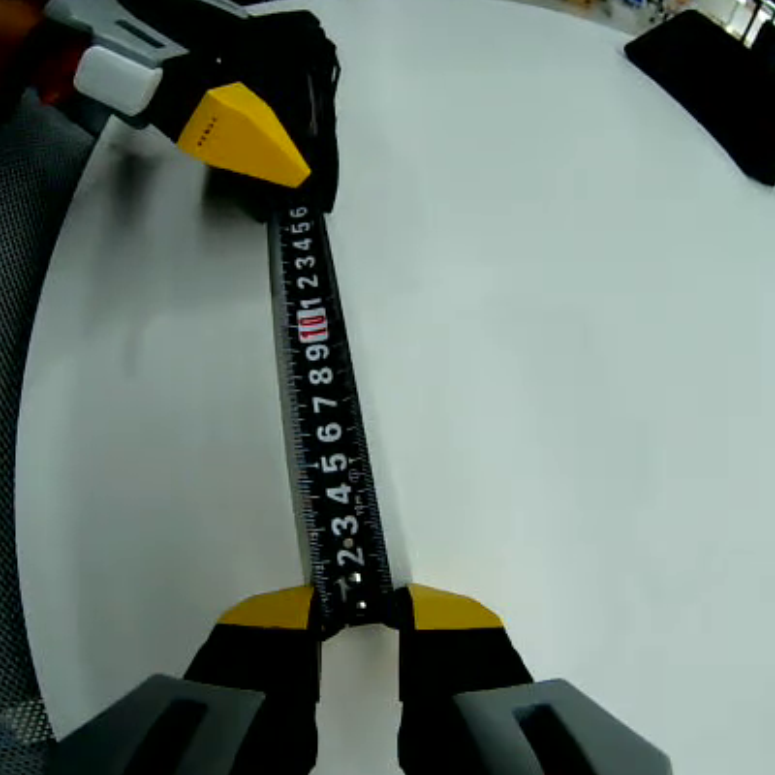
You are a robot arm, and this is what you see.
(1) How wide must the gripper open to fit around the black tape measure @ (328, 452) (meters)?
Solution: About 0.023 m.
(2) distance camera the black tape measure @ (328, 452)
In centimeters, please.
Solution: 12.1 cm, roughly.
